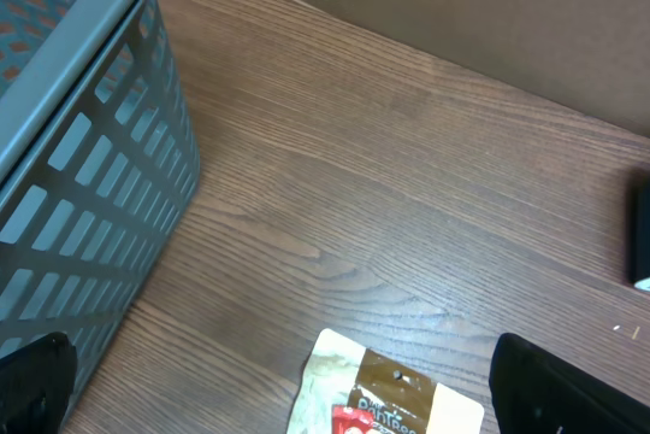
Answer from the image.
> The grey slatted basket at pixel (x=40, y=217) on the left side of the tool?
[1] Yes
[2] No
[1]
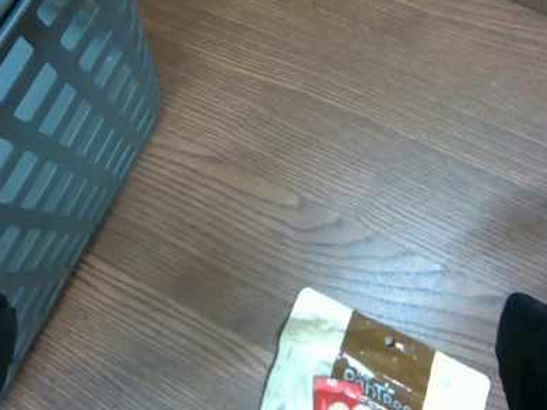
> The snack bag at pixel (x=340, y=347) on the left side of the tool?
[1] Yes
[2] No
[2]
